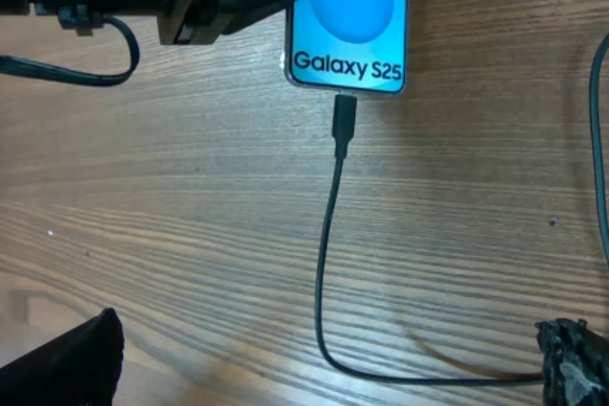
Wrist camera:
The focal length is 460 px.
need to line up on the phone, how much each way
[metres] Answer in JSON. Positive means right and down.
Answer:
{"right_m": 0.005, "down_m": -0.037}
how far forward along the approach axis is the phone relative to the finger tips
[metres] Answer in JSON.
Answer:
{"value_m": 0.182}
